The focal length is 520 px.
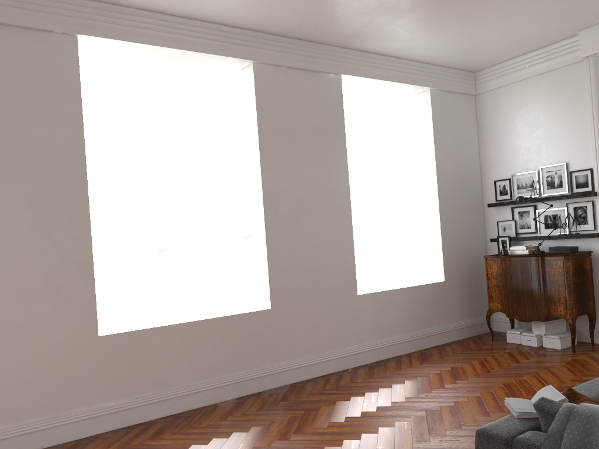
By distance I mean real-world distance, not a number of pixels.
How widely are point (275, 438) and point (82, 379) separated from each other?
1839 mm

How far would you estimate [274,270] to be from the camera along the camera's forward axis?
5.85m

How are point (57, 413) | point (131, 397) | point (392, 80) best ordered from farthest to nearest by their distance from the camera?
1. point (392, 80)
2. point (131, 397)
3. point (57, 413)

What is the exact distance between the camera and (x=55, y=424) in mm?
4512

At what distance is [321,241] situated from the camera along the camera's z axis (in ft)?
20.5

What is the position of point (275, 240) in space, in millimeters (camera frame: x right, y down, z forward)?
(-269, 54, 5881)

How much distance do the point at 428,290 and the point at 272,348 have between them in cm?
261

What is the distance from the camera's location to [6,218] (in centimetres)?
439

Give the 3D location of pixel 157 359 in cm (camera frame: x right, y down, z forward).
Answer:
(-139, 120, 506)

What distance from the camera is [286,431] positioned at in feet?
14.5

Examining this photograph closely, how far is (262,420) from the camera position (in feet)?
15.6

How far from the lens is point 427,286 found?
7234 millimetres

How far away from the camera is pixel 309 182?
618 cm

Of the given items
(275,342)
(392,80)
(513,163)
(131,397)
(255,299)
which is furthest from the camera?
(255,299)

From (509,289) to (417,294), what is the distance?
3.95ft

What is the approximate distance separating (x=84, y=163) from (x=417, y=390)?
3.93 meters

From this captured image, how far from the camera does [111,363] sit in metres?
4.82

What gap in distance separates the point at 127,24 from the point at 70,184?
165 cm

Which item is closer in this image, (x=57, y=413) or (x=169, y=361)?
(x=57, y=413)

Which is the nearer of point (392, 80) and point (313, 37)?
point (313, 37)

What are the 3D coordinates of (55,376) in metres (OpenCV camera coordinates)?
(-2.14, 1.24, 4.55)

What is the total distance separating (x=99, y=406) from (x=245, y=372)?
4.95 ft

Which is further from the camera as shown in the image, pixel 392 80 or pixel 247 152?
pixel 392 80
